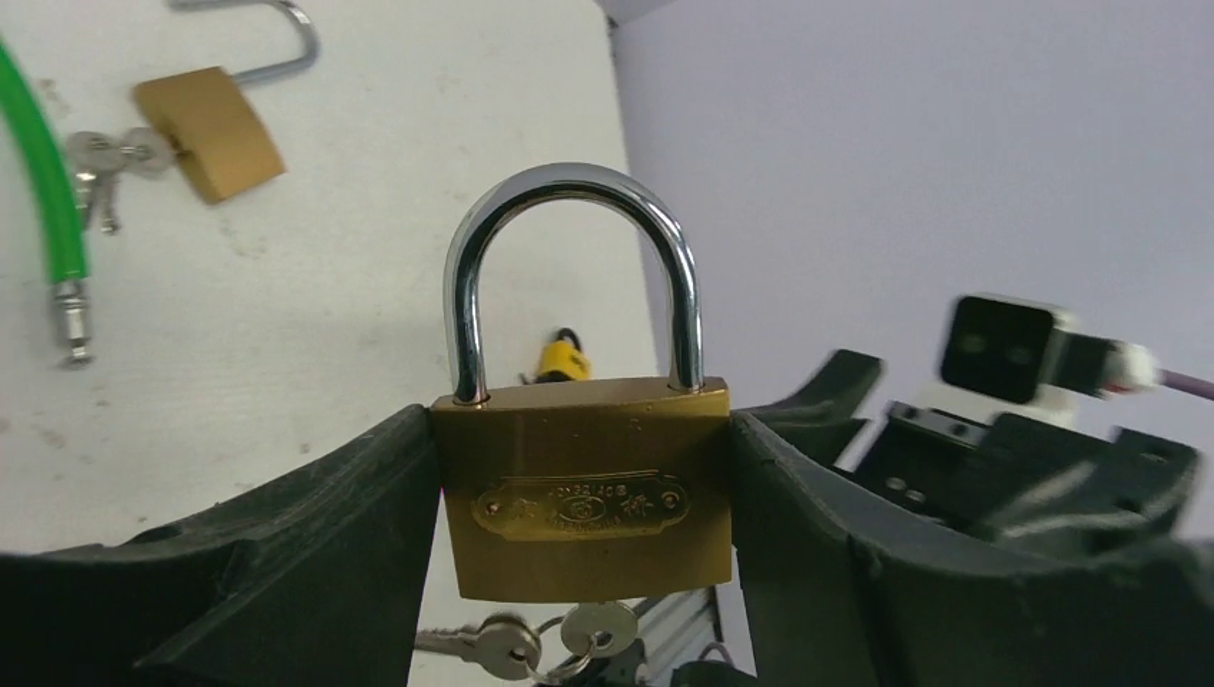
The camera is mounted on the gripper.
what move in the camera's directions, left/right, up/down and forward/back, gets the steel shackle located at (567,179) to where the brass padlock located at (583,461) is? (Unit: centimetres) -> Right by 0.3 cm, then down by 5.8 cm, then forward by 1.2 cm.
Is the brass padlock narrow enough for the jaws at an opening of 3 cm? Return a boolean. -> False
